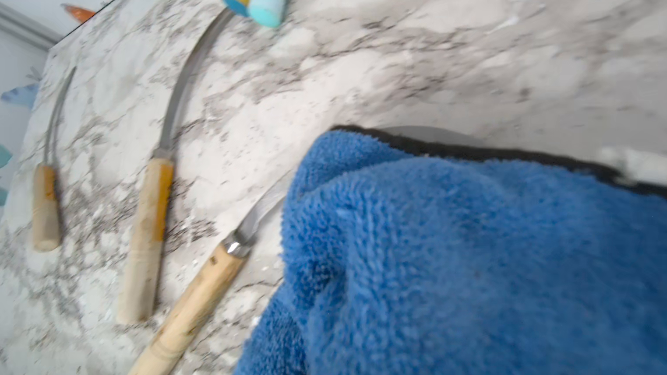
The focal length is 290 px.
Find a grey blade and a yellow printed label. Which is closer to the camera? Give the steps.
Grey blade: pixel (246, 231), depth: about 19.8 cm
Yellow printed label: pixel (164, 182), depth: about 25.5 cm
Compare the depths: 19.8 < 25.5
Closer: grey blade
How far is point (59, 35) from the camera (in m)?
0.575
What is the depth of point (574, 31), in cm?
13.5
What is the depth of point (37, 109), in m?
0.510
